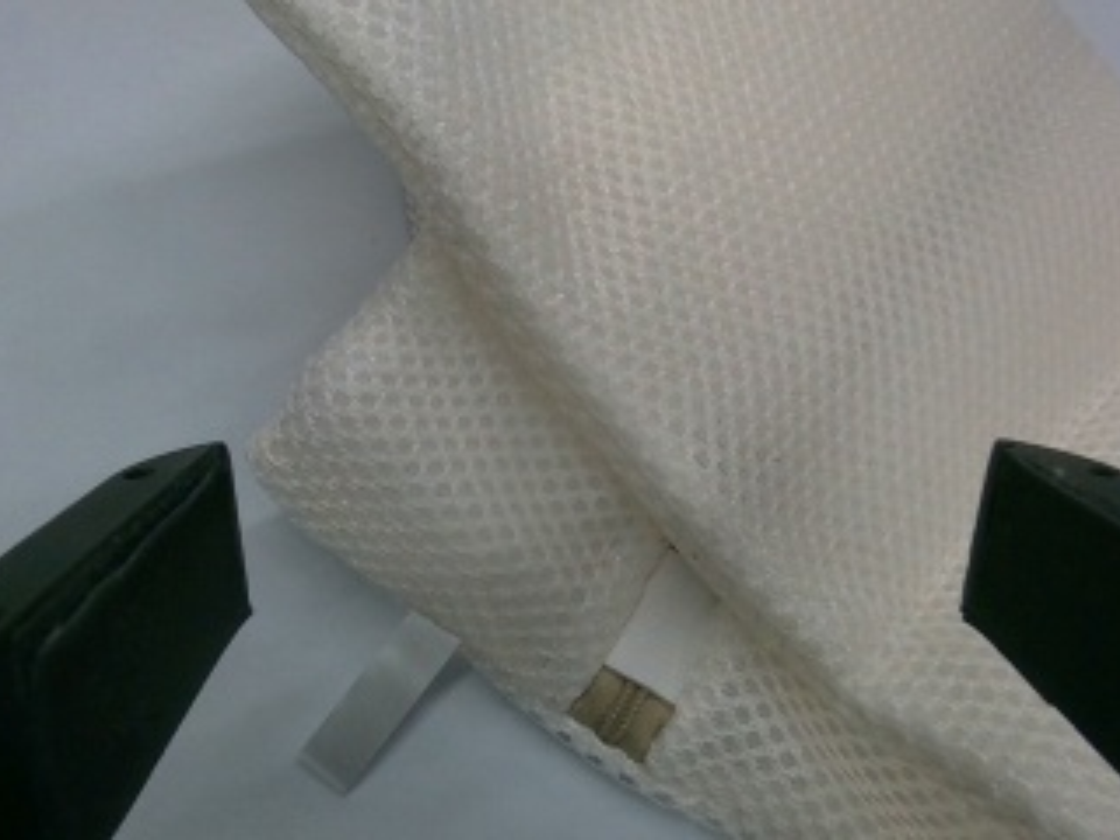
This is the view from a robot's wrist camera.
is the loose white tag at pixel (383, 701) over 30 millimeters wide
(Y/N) N.
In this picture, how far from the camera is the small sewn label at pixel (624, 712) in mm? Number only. 148
